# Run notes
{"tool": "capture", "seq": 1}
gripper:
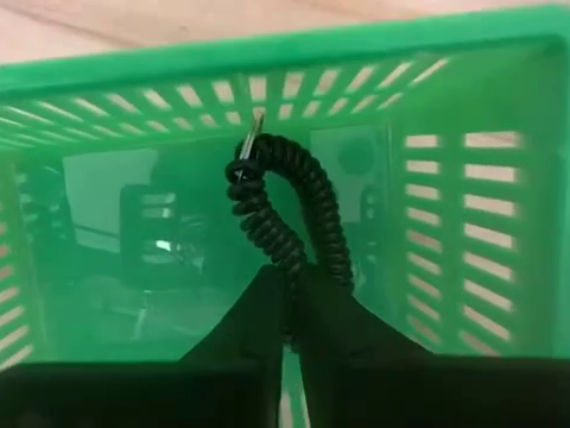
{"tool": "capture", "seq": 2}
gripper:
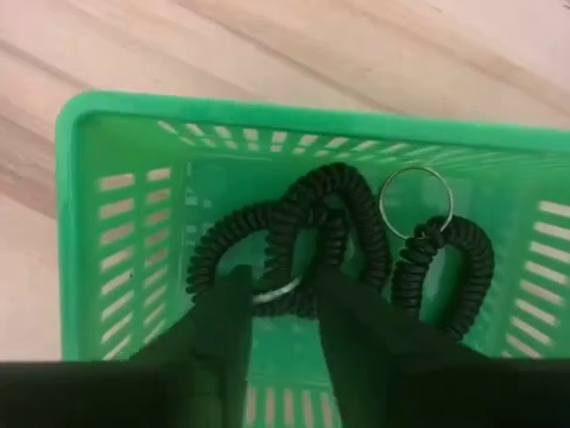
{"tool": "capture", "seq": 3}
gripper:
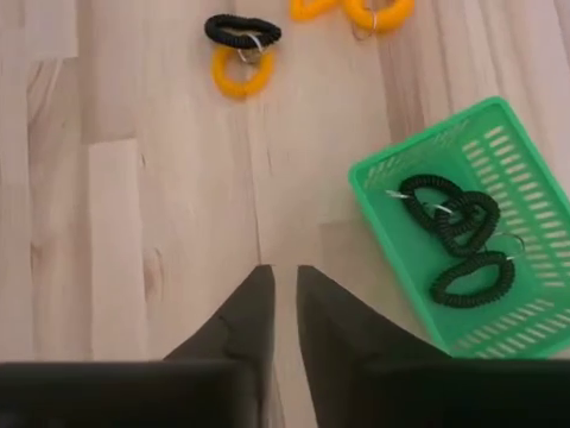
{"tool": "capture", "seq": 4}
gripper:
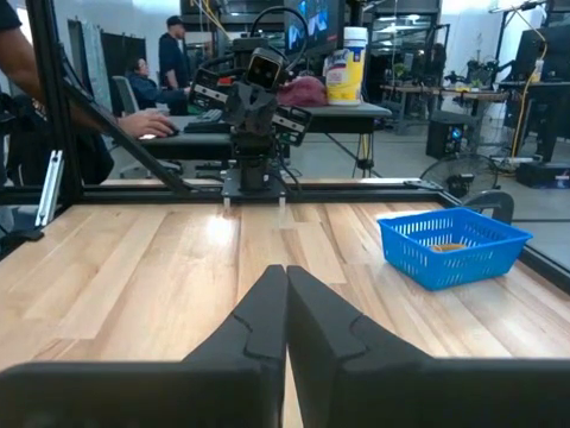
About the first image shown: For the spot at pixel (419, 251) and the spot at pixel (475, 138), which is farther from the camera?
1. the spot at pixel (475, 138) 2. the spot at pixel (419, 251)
2. the spot at pixel (419, 251)
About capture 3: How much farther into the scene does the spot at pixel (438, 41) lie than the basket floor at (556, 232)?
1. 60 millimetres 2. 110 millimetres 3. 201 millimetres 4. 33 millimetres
1. 60 millimetres
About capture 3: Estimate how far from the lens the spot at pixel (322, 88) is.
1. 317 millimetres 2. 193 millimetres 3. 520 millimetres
1. 317 millimetres
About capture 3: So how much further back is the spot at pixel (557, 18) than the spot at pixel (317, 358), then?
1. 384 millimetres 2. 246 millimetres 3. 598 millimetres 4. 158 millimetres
2. 246 millimetres
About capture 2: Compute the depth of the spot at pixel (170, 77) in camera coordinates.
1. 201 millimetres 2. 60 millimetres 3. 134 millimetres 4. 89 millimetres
3. 134 millimetres
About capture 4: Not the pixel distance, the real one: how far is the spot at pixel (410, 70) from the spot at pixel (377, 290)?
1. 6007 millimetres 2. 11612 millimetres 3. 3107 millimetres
1. 6007 millimetres
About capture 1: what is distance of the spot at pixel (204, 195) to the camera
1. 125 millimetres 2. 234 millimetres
1. 125 millimetres
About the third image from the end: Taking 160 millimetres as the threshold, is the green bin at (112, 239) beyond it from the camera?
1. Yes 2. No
2. No
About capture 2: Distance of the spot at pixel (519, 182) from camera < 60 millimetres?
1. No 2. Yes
1. No
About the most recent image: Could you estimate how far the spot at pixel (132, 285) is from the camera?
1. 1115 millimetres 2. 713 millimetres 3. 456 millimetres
3. 456 millimetres
